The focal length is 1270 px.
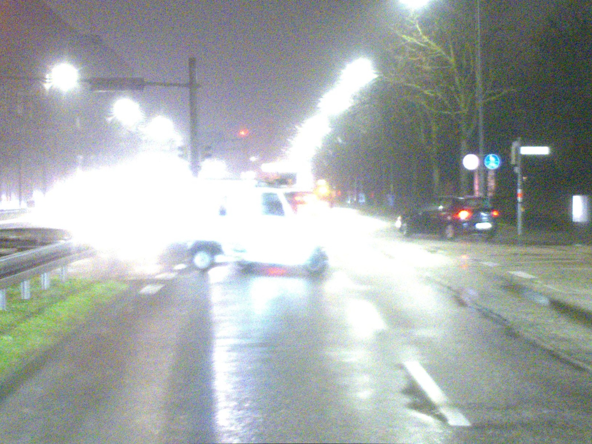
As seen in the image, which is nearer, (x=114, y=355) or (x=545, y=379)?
(x=545, y=379)

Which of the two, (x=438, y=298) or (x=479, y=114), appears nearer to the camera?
(x=438, y=298)

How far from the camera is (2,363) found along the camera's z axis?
10091 mm

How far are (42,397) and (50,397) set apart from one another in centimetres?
12

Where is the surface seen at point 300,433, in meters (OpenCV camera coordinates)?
(0.03, 1.37, 8.30)

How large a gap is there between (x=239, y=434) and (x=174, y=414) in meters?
0.82

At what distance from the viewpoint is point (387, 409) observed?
9.25 m

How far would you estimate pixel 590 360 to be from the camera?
11.6 metres

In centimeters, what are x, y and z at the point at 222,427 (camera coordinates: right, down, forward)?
(-49, 137, 852)

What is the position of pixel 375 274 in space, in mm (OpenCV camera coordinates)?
(1429, 936, 22723)

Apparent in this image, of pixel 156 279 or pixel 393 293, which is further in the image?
pixel 156 279

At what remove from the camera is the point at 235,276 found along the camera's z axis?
23670mm

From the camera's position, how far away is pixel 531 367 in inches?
444

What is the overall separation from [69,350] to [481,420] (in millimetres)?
4719

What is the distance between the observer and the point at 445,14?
56.5 metres

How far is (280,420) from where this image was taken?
28.4 feet

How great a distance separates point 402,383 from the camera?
10.5 meters

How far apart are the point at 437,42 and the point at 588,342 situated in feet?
149

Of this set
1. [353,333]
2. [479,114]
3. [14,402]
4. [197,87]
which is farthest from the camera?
[479,114]

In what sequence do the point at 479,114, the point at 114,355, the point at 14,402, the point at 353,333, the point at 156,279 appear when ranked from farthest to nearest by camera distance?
the point at 479,114 → the point at 156,279 → the point at 353,333 → the point at 114,355 → the point at 14,402

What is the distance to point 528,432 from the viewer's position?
329 inches

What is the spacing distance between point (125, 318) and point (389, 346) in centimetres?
359

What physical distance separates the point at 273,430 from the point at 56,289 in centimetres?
845
